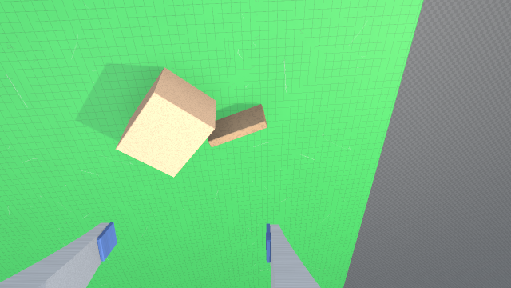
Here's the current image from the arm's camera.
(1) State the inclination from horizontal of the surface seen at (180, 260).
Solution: 0°.
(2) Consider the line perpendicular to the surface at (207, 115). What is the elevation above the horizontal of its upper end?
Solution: 0°.
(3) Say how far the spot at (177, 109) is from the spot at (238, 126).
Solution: 0.101 m.
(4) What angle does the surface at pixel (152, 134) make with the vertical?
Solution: 90°.
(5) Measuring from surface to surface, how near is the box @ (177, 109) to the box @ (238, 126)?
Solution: 0.014 m.
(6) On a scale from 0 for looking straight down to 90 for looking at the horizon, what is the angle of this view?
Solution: 36°.
